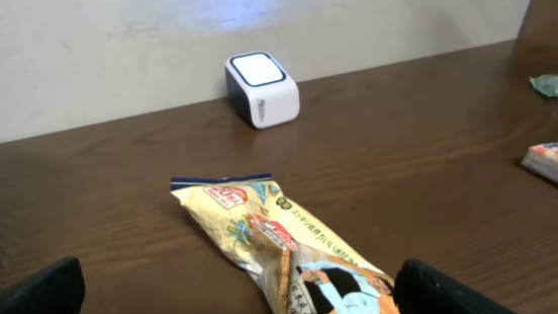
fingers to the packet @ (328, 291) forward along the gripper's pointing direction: 76 mm
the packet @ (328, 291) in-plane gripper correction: 57 mm to the right, 90 mm down
